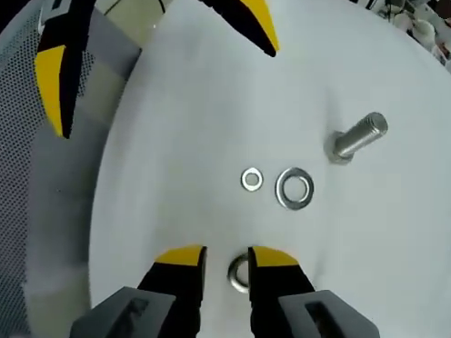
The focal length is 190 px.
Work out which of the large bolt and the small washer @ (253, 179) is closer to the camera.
large bolt
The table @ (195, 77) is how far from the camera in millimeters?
190
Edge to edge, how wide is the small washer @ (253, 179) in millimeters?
19
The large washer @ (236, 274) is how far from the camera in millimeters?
140
